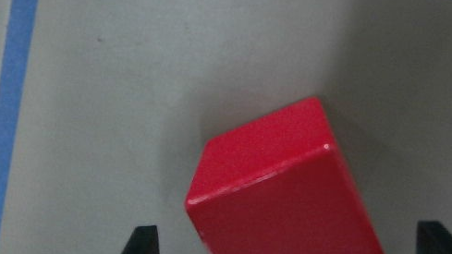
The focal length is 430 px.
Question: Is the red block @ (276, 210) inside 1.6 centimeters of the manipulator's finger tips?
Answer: No.

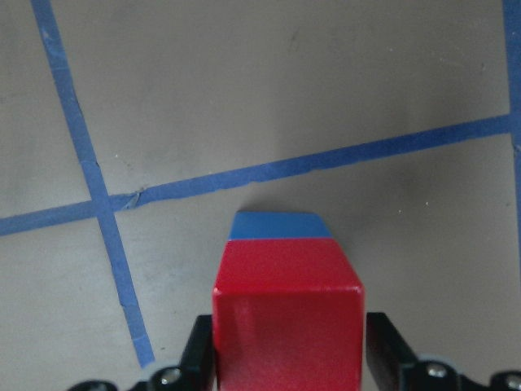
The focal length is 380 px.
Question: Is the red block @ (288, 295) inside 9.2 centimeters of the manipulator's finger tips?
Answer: Yes.

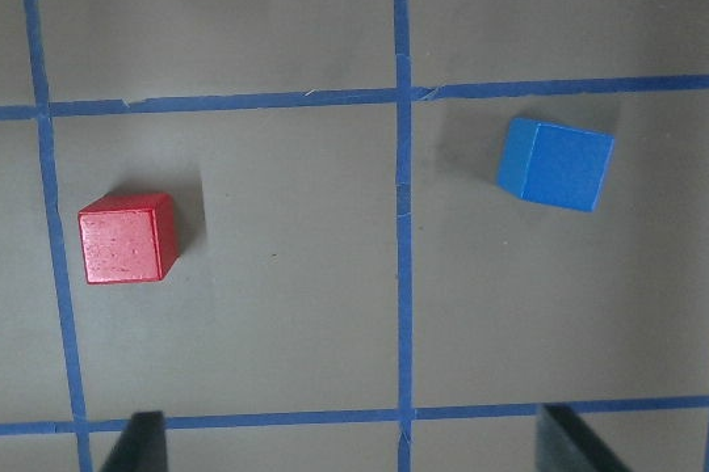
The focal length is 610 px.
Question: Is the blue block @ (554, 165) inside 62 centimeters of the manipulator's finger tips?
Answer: Yes.

